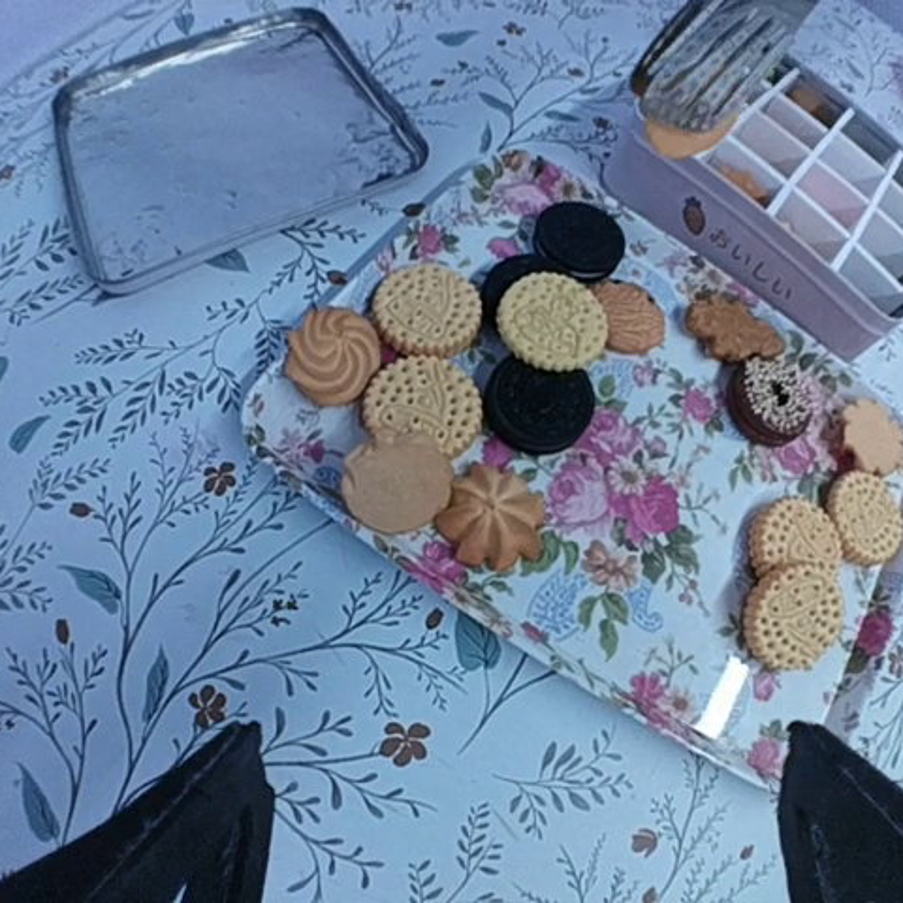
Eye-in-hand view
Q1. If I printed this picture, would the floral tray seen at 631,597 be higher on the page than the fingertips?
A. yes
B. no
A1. A

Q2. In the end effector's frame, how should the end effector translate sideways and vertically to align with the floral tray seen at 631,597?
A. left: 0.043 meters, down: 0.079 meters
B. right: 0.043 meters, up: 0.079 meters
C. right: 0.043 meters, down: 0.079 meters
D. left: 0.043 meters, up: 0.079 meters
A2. C

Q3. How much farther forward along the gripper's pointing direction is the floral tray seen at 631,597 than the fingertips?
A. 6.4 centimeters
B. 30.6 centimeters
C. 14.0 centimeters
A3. C

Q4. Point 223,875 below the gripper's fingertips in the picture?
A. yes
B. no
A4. A

